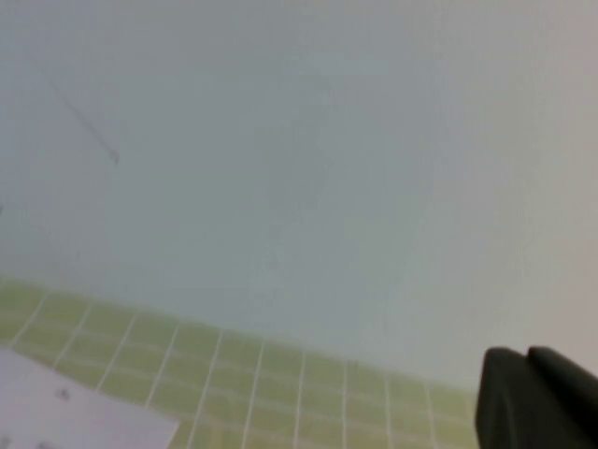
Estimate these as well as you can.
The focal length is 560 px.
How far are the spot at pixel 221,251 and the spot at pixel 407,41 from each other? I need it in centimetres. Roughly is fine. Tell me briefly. Estimated: 27 centimeters.
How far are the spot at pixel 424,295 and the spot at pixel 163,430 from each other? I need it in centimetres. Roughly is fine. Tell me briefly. Estimated: 29 centimeters.
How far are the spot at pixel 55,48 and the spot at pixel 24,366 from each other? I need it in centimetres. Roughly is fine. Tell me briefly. Estimated: 29 centimeters.
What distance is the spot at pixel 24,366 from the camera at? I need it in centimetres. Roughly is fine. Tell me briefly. Approximately 53 centimeters.
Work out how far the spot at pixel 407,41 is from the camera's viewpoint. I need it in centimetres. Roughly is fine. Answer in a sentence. The camera is 46 centimeters from the spot at pixel 407,41.
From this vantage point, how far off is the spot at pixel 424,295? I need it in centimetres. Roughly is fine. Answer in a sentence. The depth is 59 centimeters.
